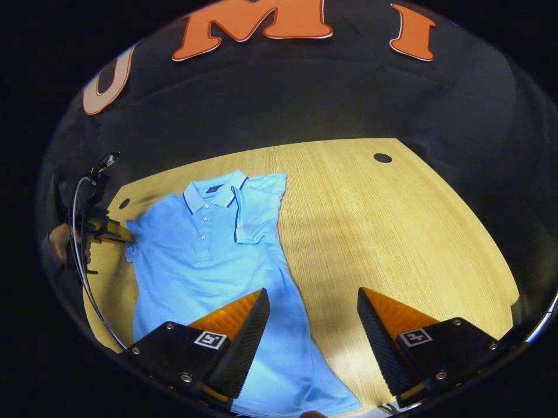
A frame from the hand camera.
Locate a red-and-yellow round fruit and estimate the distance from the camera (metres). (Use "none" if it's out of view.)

none

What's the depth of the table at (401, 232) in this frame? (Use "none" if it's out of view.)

0.263 metres.

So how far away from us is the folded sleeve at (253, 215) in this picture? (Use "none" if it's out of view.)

0.326 metres.

